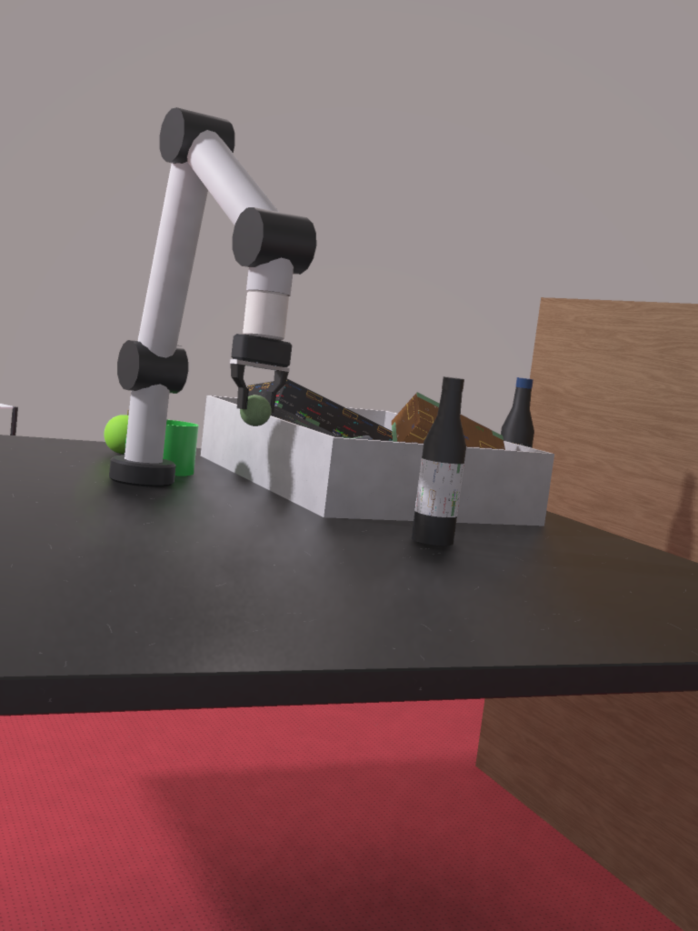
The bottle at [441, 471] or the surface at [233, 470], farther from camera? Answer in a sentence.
Of the pair the bottle at [441, 471] and the surface at [233, 470], the one farther out is the surface at [233, 470].
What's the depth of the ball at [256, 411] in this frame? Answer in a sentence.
The range from the camera to the ball at [256, 411] is 4.9 ft.
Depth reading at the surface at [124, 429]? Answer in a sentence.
Relative to the camera, the surface at [124, 429] sits at a depth of 6.6 ft.
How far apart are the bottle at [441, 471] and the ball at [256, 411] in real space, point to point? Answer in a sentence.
The distance separating the bottle at [441, 471] and the ball at [256, 411] is roughly 0.9 ft.
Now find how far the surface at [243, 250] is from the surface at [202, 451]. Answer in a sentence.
The surface at [202, 451] and the surface at [243, 250] sit about 2.5 ft from each other.
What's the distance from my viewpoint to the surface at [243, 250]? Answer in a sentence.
Along the camera's viewing axis, the surface at [243, 250] is 4.8 ft out.
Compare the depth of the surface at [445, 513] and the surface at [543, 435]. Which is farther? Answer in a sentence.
Between the surface at [445, 513] and the surface at [543, 435], the greater distance from the camera belongs to the surface at [543, 435].
